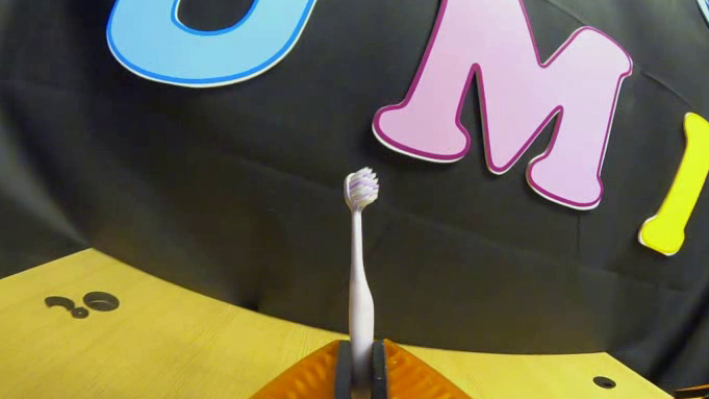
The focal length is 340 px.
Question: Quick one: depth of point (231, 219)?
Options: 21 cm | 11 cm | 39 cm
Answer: 39 cm

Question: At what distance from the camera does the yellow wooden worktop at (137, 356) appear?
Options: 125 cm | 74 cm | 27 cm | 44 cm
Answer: 27 cm

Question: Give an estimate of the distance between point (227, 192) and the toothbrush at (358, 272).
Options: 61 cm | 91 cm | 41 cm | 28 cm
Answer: 28 cm

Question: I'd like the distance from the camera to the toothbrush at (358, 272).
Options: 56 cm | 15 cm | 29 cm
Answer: 15 cm

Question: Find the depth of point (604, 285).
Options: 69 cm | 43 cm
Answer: 43 cm

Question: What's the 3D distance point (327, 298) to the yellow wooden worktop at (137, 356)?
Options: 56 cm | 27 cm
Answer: 27 cm

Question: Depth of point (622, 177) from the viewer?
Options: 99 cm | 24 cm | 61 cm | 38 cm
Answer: 38 cm

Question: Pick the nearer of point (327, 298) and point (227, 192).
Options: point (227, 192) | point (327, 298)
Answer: point (227, 192)

